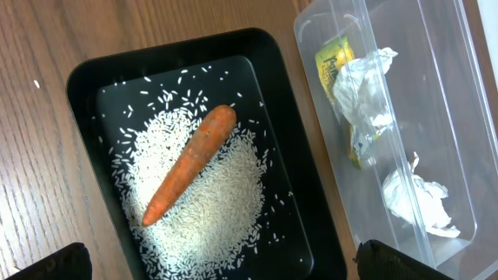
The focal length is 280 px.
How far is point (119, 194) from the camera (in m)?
0.247
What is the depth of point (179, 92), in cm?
26.9
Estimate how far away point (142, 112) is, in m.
0.256
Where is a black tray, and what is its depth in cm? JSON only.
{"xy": [295, 269], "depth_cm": 30.4}
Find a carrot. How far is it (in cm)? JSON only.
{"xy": [211, 135], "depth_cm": 25.0}
